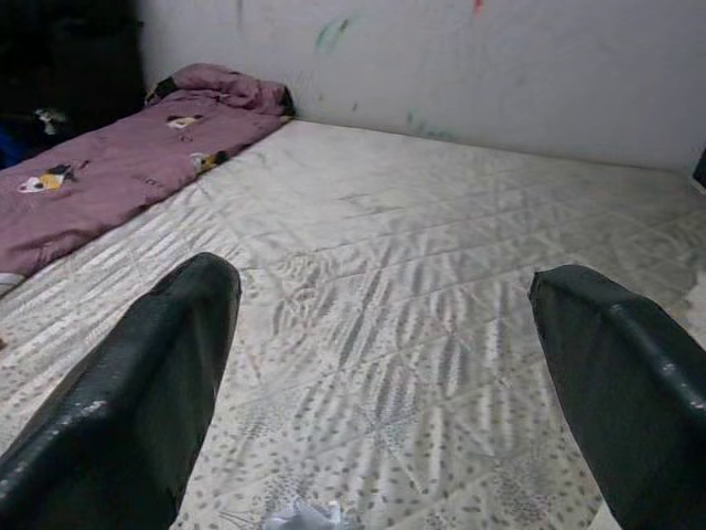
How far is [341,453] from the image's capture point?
49.6cm

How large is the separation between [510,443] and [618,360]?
507 millimetres

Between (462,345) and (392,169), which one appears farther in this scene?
(392,169)

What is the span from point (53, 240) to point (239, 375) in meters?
0.47

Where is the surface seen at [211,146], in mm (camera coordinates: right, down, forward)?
(-369, -303, 1183)

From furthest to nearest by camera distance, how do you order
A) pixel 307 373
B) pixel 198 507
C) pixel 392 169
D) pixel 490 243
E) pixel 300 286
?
pixel 392 169, pixel 490 243, pixel 300 286, pixel 307 373, pixel 198 507

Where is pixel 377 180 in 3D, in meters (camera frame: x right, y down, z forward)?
(0.065, -0.202, 1.125)

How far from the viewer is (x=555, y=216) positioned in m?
1.01

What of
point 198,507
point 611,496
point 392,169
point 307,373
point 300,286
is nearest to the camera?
point 611,496

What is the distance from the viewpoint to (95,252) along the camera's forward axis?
2.641 ft

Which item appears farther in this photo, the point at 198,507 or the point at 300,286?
the point at 300,286

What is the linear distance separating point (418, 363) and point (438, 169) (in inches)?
28.57

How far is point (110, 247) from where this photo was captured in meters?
0.82

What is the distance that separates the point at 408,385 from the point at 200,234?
513 mm

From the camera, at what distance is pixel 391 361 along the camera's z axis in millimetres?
615

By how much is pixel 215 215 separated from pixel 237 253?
155 millimetres

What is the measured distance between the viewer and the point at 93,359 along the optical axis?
0.207ft

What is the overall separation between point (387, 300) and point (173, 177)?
618 millimetres

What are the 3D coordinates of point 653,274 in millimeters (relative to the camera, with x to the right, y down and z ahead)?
(566, 24, 841)

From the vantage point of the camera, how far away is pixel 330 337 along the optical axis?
2.127 ft

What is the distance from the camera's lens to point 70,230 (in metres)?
0.81

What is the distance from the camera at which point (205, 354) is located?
0.08 m
